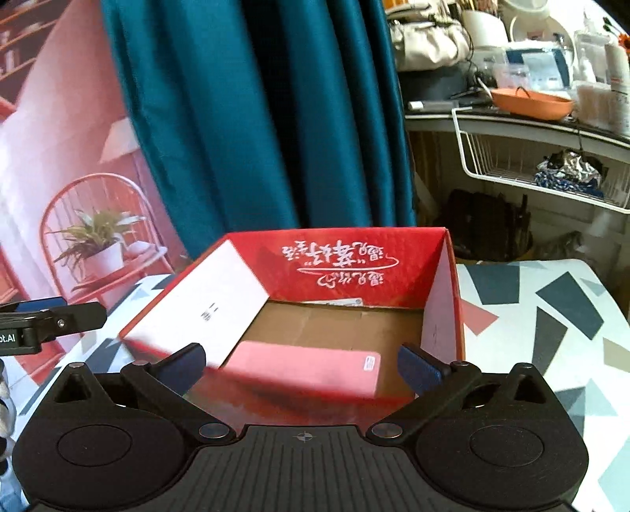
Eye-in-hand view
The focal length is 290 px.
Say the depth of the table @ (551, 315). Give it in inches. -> About 11.7 inches from the camera.
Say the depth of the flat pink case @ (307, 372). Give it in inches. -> About 12.5 inches from the camera.
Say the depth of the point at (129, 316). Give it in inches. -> About 20.8 inches from the camera.
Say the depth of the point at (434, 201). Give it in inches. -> About 32.9 inches from the camera.
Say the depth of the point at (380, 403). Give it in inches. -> About 5.8 inches from the camera.
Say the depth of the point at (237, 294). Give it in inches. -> About 15.8 inches from the camera.
